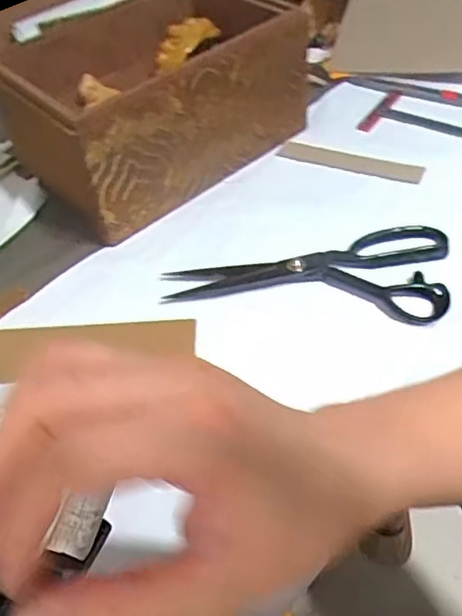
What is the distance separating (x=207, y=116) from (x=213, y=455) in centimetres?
44.2

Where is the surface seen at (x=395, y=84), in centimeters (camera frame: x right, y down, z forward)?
(19.4, -26.4, 68.1)

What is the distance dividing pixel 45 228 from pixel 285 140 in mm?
277

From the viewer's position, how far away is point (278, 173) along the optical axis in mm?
608

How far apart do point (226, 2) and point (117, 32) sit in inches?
4.88

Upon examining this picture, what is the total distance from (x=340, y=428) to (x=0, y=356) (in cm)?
33.7

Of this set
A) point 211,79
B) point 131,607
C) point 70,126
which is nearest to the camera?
point 131,607

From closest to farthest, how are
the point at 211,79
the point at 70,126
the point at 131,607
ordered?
the point at 131,607 → the point at 70,126 → the point at 211,79

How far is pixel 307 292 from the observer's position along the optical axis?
1.658 feet

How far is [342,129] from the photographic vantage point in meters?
0.650

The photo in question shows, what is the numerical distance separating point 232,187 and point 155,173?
0.310ft

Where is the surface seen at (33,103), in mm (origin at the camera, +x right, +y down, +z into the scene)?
(-171, -177, 497)

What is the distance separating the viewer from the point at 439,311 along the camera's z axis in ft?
1.531

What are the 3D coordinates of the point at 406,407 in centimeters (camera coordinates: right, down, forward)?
(7.7, 4.4, 25.3)

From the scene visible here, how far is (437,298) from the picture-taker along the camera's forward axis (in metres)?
0.470

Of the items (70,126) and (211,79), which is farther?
(211,79)

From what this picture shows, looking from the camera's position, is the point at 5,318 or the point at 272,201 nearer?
the point at 5,318

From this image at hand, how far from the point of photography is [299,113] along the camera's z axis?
2.070 feet

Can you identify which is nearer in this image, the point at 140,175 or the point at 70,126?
the point at 70,126

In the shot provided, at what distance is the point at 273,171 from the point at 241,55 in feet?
0.411

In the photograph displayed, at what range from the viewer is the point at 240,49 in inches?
20.38

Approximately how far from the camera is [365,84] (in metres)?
0.698

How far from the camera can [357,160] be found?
61.3 centimetres
